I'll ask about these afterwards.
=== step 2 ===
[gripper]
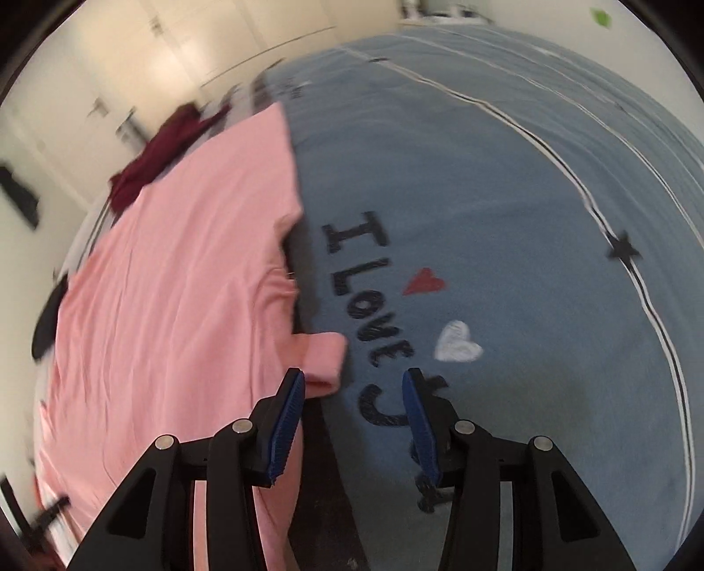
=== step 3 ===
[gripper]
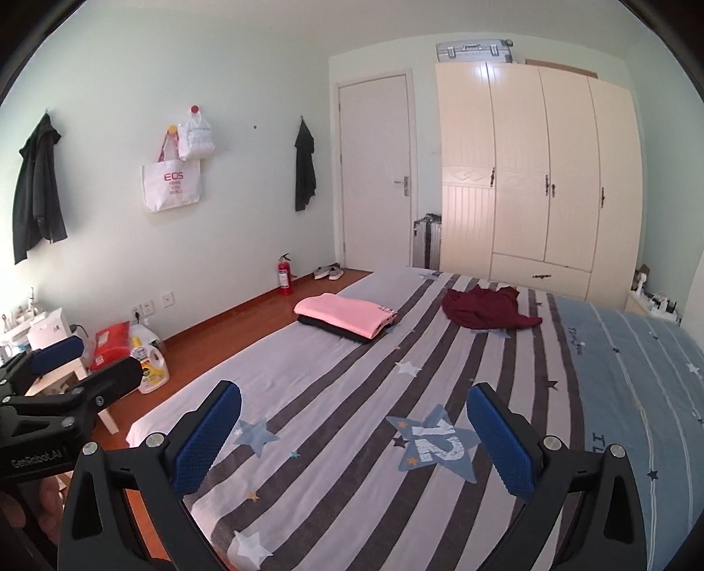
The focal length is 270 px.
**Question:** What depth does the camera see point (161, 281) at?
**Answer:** 1.491 metres.

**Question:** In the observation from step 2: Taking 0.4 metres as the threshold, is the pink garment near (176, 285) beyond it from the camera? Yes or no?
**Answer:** No.

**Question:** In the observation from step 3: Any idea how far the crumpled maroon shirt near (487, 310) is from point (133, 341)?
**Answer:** 1.743 metres.

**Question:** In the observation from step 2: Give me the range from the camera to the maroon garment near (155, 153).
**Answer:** 0.414 metres.

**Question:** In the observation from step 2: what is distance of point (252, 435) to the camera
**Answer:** 0.072 metres.

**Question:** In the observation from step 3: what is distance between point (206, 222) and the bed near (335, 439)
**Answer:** 1.822 metres.

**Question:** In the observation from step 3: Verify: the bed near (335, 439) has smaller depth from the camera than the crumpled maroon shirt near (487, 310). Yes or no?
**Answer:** Yes.

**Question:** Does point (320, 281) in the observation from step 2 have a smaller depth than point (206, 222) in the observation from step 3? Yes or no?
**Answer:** Yes.

